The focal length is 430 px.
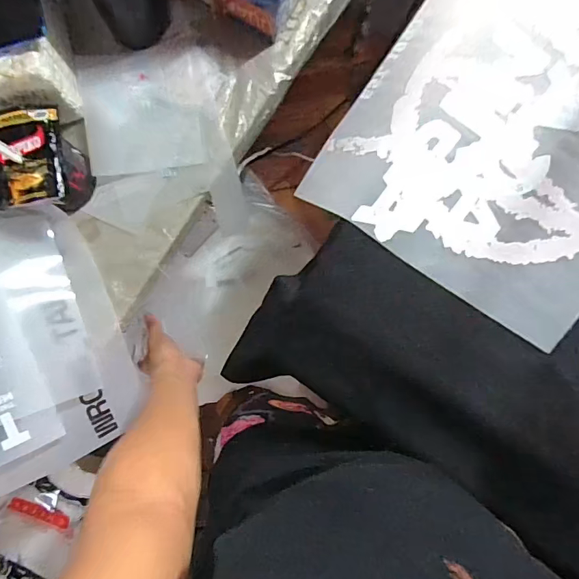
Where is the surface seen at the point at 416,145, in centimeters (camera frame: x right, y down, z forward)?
(11.5, -13.0, 43.9)

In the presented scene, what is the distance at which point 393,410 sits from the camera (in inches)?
17.03

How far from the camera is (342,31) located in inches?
48.38

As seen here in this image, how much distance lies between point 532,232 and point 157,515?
41.6 centimetres

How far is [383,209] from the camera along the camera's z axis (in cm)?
43.4

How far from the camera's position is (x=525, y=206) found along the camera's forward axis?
441 mm

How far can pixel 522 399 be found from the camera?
42.1cm

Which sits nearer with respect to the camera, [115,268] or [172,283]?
[115,268]

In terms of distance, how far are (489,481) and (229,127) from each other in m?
0.498

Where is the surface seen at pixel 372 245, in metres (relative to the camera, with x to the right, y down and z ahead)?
(0.077, -0.038, 0.432)

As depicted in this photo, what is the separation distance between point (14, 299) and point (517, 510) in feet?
1.922

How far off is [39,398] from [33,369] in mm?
36

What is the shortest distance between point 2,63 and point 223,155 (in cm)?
25.5

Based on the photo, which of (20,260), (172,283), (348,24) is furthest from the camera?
(348,24)

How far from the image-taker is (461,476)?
41.9 cm

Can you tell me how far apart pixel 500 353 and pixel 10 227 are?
0.564 meters

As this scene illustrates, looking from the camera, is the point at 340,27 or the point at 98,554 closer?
the point at 98,554

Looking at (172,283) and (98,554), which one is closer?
(98,554)

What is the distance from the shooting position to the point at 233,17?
1.946 ft

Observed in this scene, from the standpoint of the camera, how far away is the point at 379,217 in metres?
0.434

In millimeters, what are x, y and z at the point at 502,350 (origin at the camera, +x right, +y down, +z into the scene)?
(196, 61, 426)

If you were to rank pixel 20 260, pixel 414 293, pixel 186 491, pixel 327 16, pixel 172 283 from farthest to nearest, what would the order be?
1. pixel 172 283
2. pixel 327 16
3. pixel 20 260
4. pixel 414 293
5. pixel 186 491

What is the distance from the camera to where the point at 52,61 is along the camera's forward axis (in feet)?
1.631
